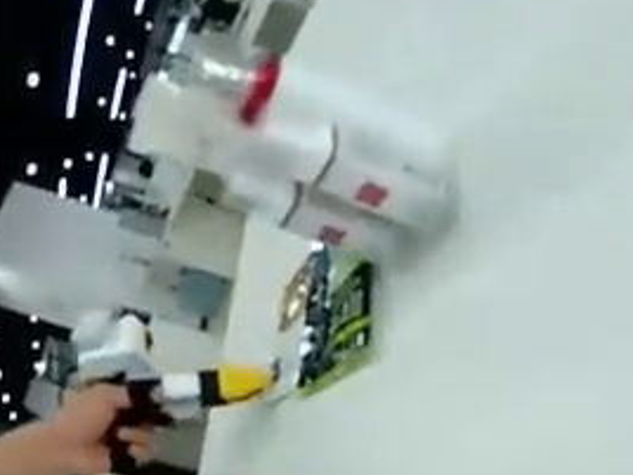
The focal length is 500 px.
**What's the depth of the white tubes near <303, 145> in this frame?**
252 mm from the camera.

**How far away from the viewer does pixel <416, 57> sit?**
Estimated at 394 mm.

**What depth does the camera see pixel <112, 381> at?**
I'd estimate 410 mm.

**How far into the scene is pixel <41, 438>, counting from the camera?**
The camera is 353 mm from pixel <41, 438>.

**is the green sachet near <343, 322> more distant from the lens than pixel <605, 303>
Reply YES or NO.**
YES

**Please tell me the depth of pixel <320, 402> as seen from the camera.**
It's about 348 mm away.

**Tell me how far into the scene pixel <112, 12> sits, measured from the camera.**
I'd say 5198 mm.

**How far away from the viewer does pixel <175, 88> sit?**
Pixel <175, 88> sits about 269 mm away.

